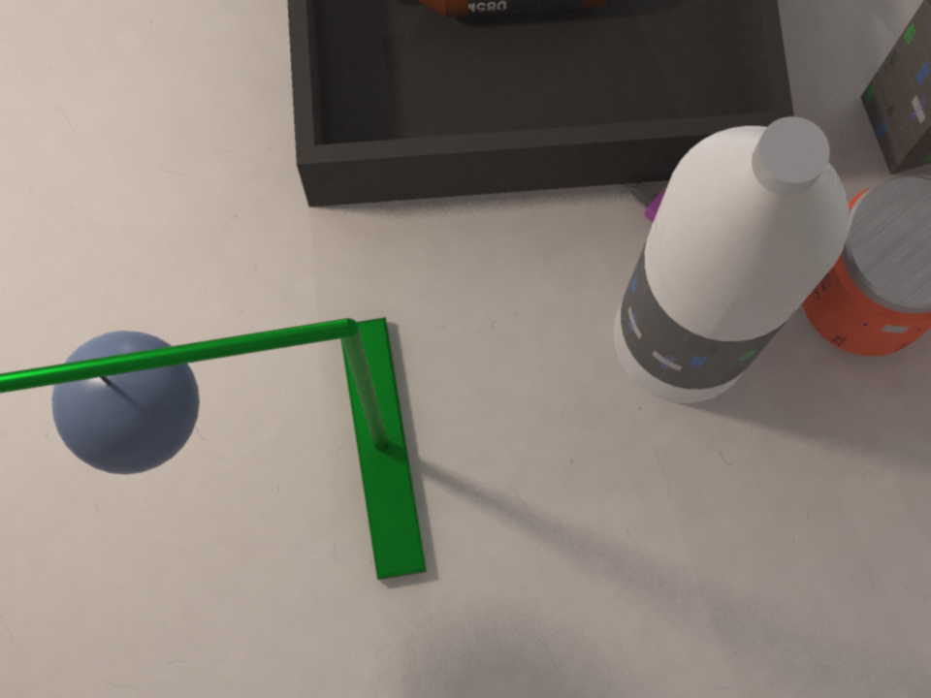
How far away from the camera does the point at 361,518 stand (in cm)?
88.5

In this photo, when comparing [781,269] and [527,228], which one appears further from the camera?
[527,228]

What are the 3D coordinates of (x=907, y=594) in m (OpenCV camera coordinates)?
(0.268, 0.149, 0.876)

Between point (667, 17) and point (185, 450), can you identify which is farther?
point (667, 17)

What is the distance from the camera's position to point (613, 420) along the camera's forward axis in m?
0.901

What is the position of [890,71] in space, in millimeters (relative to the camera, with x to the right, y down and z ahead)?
(263, -172, 895)

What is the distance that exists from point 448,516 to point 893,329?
287 mm

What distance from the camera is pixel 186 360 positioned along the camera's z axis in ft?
2.001

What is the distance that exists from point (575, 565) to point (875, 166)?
1.073ft

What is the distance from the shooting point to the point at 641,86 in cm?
95.2

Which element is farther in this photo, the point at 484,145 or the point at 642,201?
the point at 642,201

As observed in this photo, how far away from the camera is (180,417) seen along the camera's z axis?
0.654m

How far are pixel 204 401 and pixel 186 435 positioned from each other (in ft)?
0.790

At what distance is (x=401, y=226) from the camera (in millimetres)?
932

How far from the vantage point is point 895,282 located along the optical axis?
0.812 metres

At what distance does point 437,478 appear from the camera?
0.892m

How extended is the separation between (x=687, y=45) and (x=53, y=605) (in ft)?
1.769
